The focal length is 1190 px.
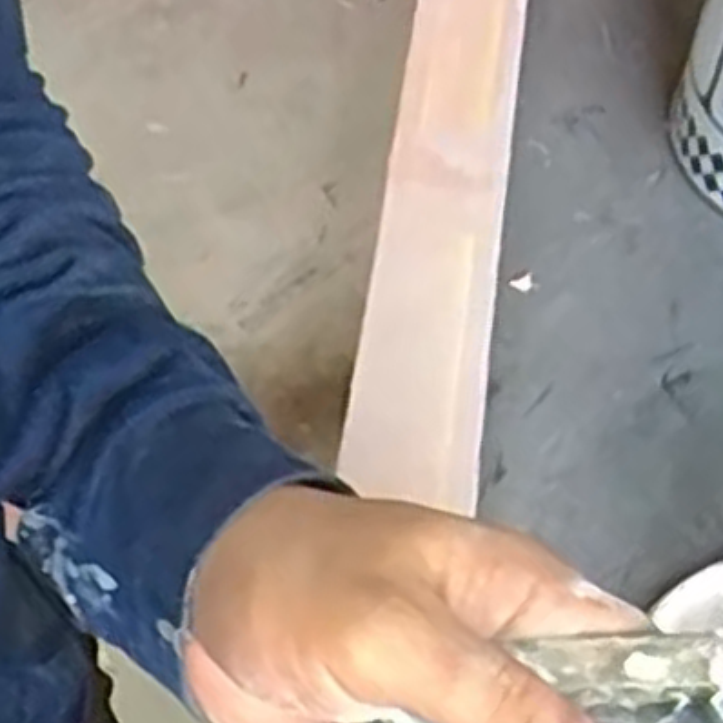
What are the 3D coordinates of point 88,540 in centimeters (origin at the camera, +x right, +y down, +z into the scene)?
(-7.4, 4.9, 32.1)

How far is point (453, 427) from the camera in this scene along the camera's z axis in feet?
1.475

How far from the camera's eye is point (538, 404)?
1.984 feet

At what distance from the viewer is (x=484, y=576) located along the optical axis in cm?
28.1

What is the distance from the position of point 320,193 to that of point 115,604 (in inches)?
88.95

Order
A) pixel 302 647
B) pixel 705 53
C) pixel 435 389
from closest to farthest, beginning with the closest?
pixel 302 647 → pixel 435 389 → pixel 705 53

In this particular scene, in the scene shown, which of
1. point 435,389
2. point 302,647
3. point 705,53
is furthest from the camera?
point 705,53

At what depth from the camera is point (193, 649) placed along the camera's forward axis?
11.70 inches

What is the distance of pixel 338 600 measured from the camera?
0.860ft

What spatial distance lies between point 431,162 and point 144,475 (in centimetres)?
24.4

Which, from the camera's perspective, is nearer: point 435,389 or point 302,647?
point 302,647

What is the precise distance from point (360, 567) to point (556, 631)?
2.09 inches

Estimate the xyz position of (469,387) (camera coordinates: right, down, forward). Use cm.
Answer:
(4.1, 1.1, 45.6)

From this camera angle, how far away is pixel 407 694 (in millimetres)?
256

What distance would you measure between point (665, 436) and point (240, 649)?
0.365 metres

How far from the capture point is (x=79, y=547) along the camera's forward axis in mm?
323

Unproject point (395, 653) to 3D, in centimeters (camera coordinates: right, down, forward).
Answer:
(0.7, 6.4, 25.6)

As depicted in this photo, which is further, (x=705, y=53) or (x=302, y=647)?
(x=705, y=53)

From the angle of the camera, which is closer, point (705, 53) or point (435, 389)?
point (435, 389)

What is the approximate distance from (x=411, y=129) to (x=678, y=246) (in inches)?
7.87

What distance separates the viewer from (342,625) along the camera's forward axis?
0.258 metres

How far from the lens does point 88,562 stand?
0.322 metres

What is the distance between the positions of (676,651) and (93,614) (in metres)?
0.157
